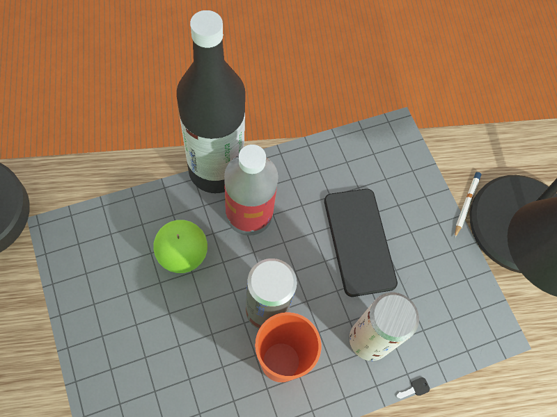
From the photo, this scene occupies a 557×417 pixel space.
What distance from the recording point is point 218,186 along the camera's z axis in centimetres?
80.9

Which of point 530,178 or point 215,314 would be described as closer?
point 215,314

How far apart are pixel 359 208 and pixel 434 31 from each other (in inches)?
51.48

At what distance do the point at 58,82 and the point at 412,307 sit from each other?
1.45 m

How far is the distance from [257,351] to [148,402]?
0.17m

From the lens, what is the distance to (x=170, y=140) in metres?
1.72

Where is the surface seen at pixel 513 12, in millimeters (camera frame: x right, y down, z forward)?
(770, -645, 1991)

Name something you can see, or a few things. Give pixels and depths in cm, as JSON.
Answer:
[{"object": "phone", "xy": [360, 242], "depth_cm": 80.4}, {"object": "can", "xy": [383, 326], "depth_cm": 63.4}, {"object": "cup", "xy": [287, 347], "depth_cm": 74.9}, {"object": "bottle", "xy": [250, 191], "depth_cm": 69.4}]

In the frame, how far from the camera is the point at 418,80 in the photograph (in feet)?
6.10

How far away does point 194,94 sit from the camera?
63.7 cm

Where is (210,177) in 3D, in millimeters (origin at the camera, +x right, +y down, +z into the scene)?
(-87, -40, 783)

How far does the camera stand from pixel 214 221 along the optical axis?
0.81 meters

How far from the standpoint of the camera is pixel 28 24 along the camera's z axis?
1.85m

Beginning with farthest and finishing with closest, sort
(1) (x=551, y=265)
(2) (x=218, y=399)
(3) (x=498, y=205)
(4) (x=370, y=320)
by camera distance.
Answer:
(3) (x=498, y=205)
(2) (x=218, y=399)
(4) (x=370, y=320)
(1) (x=551, y=265)

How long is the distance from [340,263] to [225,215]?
16.6cm

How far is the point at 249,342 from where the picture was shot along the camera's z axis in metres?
0.75

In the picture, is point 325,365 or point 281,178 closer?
point 325,365

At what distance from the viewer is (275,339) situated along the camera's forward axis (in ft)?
2.39
